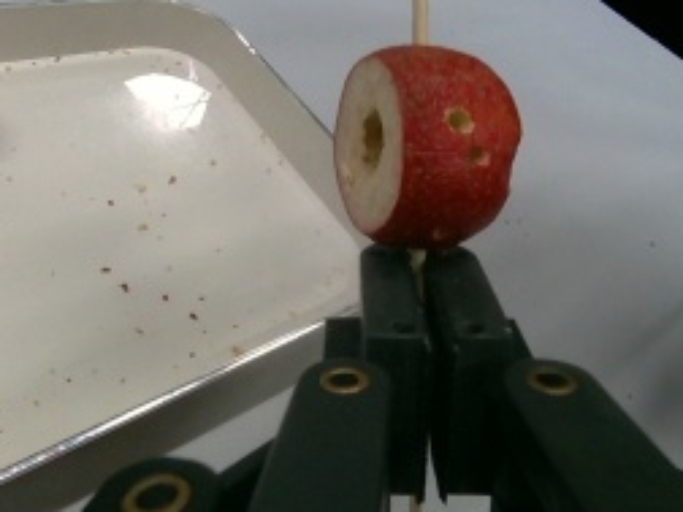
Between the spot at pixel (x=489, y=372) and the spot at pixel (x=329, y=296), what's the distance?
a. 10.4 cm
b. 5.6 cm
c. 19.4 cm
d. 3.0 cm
a
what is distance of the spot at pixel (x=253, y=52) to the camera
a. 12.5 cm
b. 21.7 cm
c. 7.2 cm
b
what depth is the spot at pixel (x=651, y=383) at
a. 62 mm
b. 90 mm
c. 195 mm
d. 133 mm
c
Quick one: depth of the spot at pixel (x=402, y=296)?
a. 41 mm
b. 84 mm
b
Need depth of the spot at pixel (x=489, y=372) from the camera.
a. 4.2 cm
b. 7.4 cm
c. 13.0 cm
b
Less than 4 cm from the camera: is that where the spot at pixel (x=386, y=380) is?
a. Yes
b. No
b
